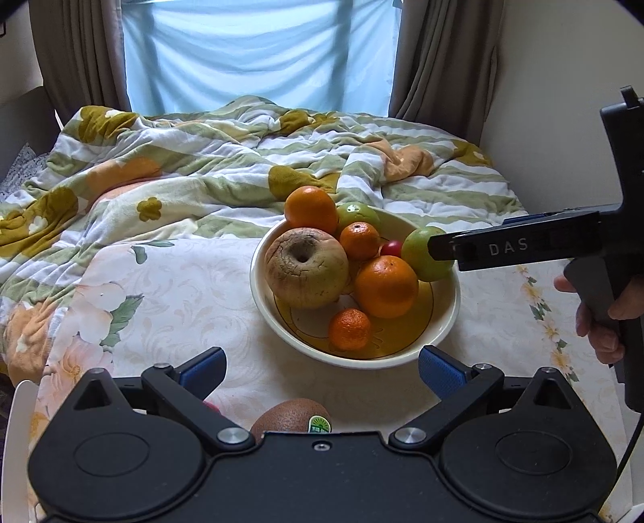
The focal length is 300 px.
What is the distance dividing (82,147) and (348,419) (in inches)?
42.84

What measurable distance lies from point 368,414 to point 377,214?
213 millimetres

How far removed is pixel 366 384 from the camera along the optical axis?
23.5cm

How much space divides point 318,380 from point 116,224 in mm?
611

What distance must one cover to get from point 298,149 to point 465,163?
55.8 cm

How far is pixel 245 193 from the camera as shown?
2.162ft

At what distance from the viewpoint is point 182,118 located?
100.2 centimetres

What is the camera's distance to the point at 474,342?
26.4 centimetres

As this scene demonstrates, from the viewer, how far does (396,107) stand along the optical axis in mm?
1202

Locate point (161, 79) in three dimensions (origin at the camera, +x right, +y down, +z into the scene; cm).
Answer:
(-77.2, -97.0, 104.4)

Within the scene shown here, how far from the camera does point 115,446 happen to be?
0.048 m

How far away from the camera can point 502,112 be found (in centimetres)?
92.8

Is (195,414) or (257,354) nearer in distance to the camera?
(195,414)

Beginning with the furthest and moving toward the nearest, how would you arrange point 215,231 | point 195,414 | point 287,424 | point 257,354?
point 215,231 → point 257,354 → point 287,424 → point 195,414

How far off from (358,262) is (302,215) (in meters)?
0.067

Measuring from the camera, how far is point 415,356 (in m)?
0.216

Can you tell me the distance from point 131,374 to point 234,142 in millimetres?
753

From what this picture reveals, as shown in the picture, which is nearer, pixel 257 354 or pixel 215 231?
pixel 257 354

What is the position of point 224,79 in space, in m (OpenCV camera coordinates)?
(-0.454, -0.939, 1.112)

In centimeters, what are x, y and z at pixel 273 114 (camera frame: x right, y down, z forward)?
(-17.6, -61.0, 97.0)

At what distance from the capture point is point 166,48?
93.2cm

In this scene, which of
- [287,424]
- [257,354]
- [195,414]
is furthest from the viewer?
[257,354]

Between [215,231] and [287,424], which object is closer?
[287,424]
